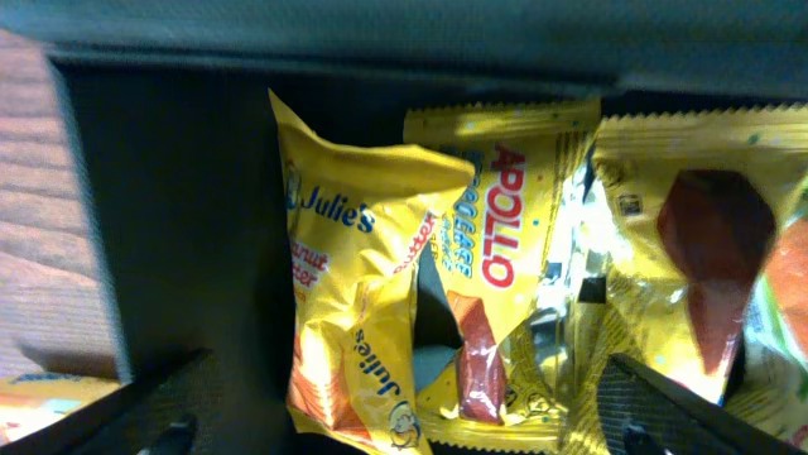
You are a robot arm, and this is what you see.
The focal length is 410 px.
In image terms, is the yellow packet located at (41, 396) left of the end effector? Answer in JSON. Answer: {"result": true}
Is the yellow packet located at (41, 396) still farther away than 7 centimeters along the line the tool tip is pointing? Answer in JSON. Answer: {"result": false}
